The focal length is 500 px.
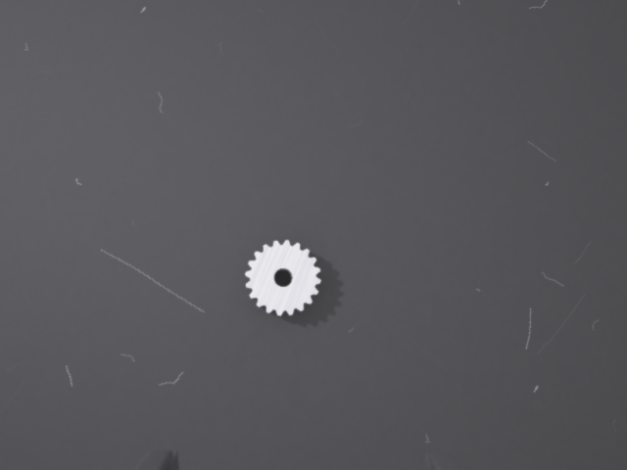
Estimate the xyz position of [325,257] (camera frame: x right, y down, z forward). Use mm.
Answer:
(6, 10, 233)

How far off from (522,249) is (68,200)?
0.212 meters

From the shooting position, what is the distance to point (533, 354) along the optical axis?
0.235m

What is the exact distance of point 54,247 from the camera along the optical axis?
0.733 ft

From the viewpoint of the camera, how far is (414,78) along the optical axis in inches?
9.76

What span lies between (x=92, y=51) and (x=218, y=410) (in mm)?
175

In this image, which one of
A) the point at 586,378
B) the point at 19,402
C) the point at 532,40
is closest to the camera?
the point at 19,402

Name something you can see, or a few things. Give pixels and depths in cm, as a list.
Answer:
- gear (289, 262): 22.0 cm

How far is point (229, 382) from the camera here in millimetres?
222

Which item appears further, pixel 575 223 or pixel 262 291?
pixel 575 223

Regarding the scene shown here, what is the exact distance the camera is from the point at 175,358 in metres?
0.222

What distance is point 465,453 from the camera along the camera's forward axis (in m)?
0.227

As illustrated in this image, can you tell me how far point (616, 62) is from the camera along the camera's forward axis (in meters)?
0.258

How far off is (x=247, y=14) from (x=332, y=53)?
45mm

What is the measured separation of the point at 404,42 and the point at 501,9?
5.5 cm

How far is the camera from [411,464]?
0.224m

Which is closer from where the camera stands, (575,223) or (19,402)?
(19,402)

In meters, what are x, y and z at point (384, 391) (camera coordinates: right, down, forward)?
(0.032, 0.071, 0.228)
